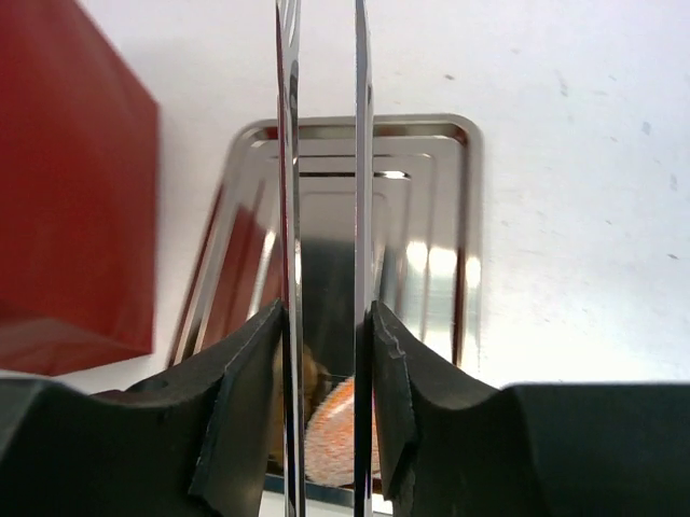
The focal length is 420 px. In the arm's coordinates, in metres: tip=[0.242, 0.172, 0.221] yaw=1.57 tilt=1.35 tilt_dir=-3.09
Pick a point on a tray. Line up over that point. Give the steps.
Tray: pixel (427, 155)
Going straight down, the gripper lands at: (396, 398)
Offset right in the image: about 0.041 m
Offset up in the image: about 0.224 m
Image right, in the arm's axes = (cos(yaw), sin(yaw)) = (cos(1.57), sin(1.57)) = (0.001, 1.000)
Image up, in the arm's axes = (-sin(yaw), cos(yaw)) = (-1.000, 0.001)
Move = offset right * image right + offset up * image up = 0.041 * (0.001, 1.000) + 0.224 * (-1.000, 0.001) = (-0.224, 0.041) m
New position = tip + move = (0.242, 0.172) + (-0.224, 0.041) = (0.018, 0.213) m
Length of the move = sqrt((-0.224)^2 + 0.041^2) = 0.228 m
Lined up already (within 0.02 m)? 0.228 >= 0.02, so no
